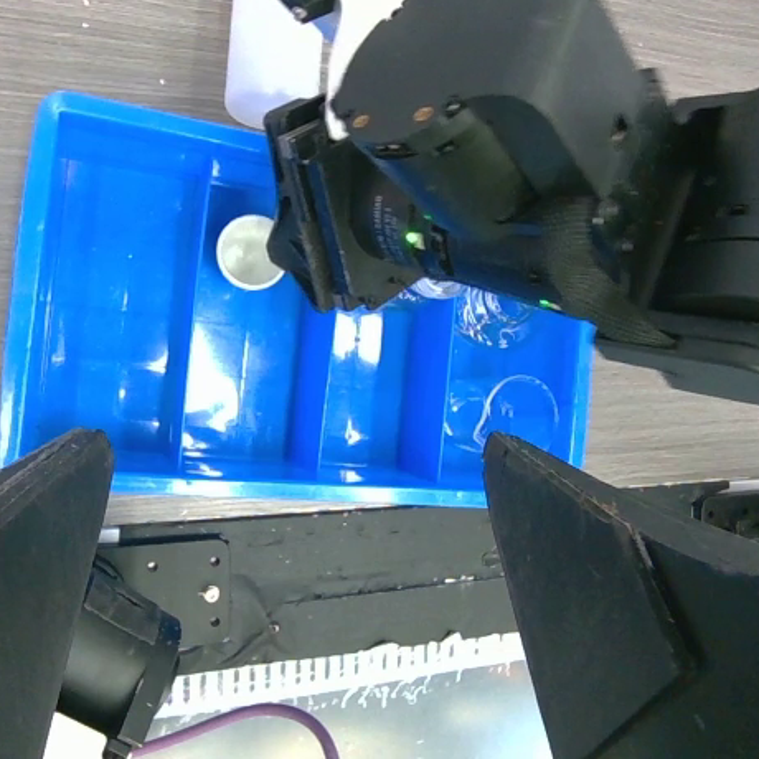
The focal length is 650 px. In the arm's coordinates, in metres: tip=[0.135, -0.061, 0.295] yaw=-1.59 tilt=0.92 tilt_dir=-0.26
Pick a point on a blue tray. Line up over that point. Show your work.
Blue tray: pixel (221, 388)
Spot straight below the gripper: (174, 400)
Gap right in the image: about 0.034 m
Gap up in the image: about 0.006 m
Image right, in the arm's axes = (cos(yaw), sin(yaw)) = (cos(-1.59), sin(-1.59)) = (-0.019, -1.000)
Image up, in the arm's axes = (-sin(yaw), cos(yaw)) = (1.000, -0.019)
Move = gap right * image right + gap up * image up = 0.034 * (-0.019, -1.000) + 0.006 * (1.000, -0.019) = (0.005, -0.034) m
Target = tip + move = (0.135, -0.061) + (0.005, -0.034) = (0.140, -0.095) m
Distance to move = sqrt(0.005^2 + (-0.034)^2) = 0.034 m
Already lined up (within 0.02 m)? 0.034 >= 0.02, so no
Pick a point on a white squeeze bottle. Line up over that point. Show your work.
White squeeze bottle: pixel (273, 50)
Spot straight below the gripper: (174, 400)
Gap right in the image: about 0.055 m
Gap up in the image: about 0.210 m
Image right, in the arm's axes = (cos(yaw), sin(yaw)) = (cos(-1.59), sin(-1.59)) = (-0.019, -1.000)
Image up, in the arm's axes = (-sin(yaw), cos(yaw)) = (1.000, -0.019)
Move = gap right * image right + gap up * image up = 0.055 * (-0.019, -1.000) + 0.210 * (1.000, -0.019) = (0.209, -0.059) m
Target = tip + move = (0.135, -0.061) + (0.209, -0.059) = (0.344, -0.120) m
Distance to move = sqrt(0.209^2 + (-0.059)^2) = 0.217 m
Already lined up (within 0.02 m)? 0.217 >= 0.02, so no
